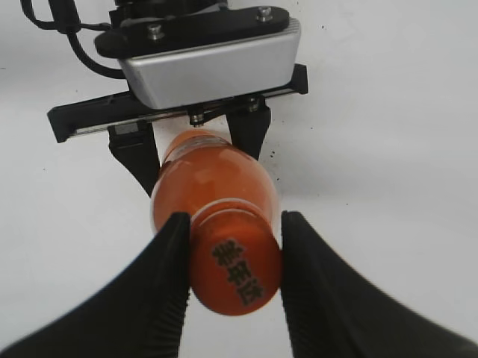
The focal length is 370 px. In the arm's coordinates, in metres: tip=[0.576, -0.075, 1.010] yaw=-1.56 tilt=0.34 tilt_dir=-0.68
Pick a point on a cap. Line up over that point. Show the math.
Cap: at (234, 272)
Spot straight below the gripper: (237, 241)
Offset right in the image ≈ -0.003 m
Offset up in the image ≈ -0.004 m
Image right, in the arm's axes = (cos(yaw), sin(yaw)) = (cos(-1.56), sin(-1.56)) = (0.011, -1.000)
Image up, in the arm's axes = (-sin(yaw), cos(yaw)) = (1.000, 0.011)
Move = offset right × image right + offset up × image up = -0.003 × (0.011, -1.000) + (-0.004) × (1.000, 0.011) = (-0.004, 0.003) m
Goal = tip + move = (0.576, -0.075) + (-0.004, 0.003) = (0.572, -0.072) m
Length of the move = √((-0.004)² + 0.003²) = 0.005 m
Lined up already (within 0.02 m)? 0.005 < 0.02, so yes
